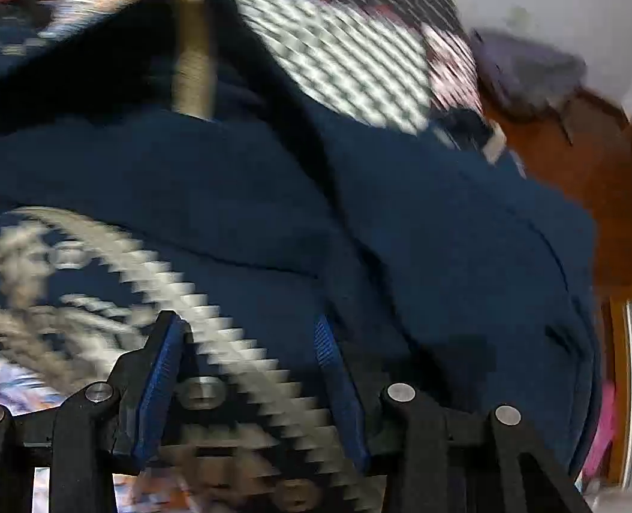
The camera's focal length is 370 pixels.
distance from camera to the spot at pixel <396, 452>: 3 inches
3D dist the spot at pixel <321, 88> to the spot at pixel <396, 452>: 12 inches
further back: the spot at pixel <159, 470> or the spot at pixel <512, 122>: The spot at pixel <512, 122>
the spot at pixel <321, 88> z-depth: 12 inches
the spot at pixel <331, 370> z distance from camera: 4 inches
